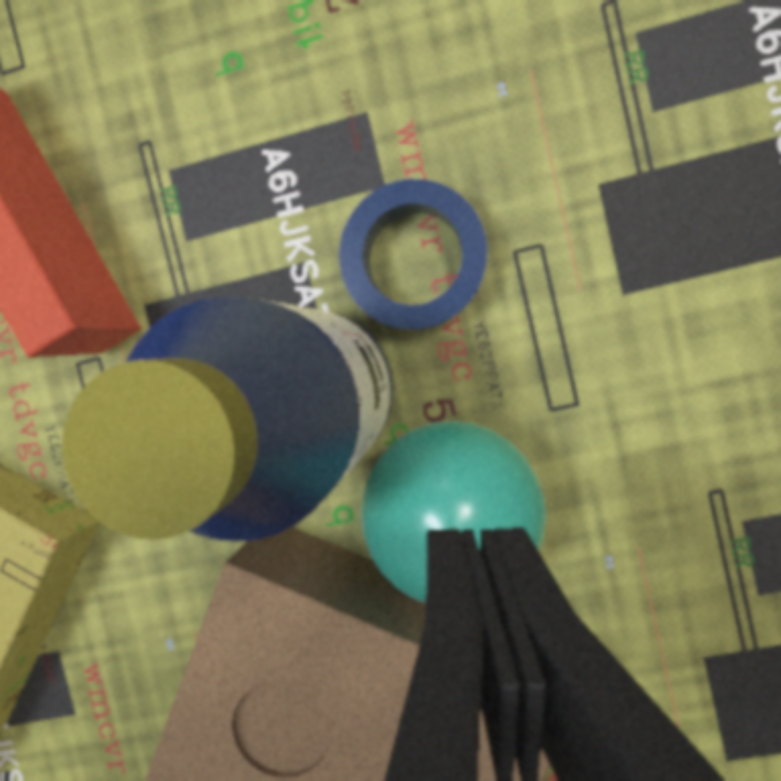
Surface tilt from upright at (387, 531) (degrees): 49°
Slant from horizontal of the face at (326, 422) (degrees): 61°
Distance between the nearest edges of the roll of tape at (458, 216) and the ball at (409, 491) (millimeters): 31 mm
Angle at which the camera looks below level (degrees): 82°
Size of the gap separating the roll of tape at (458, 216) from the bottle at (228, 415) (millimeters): 6 mm
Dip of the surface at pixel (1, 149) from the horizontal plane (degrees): 90°
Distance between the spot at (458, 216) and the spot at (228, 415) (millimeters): 130 mm
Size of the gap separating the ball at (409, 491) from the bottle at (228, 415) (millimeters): 4 mm
